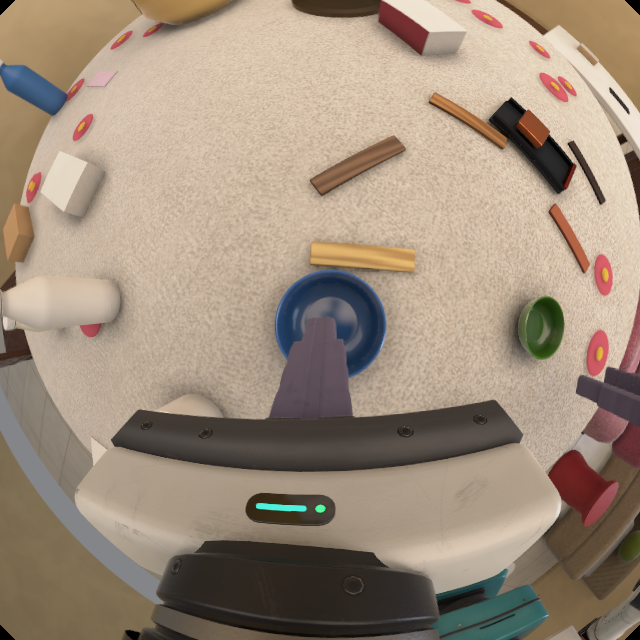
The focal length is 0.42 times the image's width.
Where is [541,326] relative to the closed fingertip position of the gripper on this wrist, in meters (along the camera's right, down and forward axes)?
(0.306, 0.000, 0.072)

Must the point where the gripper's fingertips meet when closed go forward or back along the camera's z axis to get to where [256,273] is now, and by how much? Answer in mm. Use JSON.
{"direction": "forward", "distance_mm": 95}

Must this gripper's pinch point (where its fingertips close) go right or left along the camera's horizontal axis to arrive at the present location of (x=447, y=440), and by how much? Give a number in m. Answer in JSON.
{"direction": "right", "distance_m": 0.033}

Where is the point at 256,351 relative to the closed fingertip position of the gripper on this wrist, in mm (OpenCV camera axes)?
(-77, 28, 101)

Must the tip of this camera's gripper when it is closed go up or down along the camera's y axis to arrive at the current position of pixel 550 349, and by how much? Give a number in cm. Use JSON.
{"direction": "down", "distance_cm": 3.0}

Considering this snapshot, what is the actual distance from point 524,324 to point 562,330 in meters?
0.08

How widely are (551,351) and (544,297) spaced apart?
75mm

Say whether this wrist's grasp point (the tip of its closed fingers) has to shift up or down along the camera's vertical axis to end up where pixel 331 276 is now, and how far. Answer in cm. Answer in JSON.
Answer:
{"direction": "up", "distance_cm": 5.3}

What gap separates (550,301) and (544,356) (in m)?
0.07

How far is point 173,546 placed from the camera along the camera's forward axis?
0.117 ft

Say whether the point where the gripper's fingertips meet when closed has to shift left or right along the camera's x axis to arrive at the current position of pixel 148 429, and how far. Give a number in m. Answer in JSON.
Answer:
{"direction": "left", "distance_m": 0.058}

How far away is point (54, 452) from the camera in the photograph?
1.28 metres

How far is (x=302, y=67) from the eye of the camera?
27.8 centimetres

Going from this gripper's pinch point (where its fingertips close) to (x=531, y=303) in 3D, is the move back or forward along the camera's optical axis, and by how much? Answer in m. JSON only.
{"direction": "forward", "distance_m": 0.051}

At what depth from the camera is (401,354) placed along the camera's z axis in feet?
0.99

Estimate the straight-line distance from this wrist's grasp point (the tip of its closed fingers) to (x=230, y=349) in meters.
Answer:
0.15

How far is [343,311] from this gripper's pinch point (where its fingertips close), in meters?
0.09

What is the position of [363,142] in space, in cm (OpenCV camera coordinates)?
(5.5, -22.6, 28.5)

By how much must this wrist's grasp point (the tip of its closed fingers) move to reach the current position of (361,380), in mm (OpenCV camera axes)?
(47, 62, 97)

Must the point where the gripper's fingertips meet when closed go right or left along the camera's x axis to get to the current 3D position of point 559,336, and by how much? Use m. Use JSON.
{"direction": "right", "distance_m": 0.322}
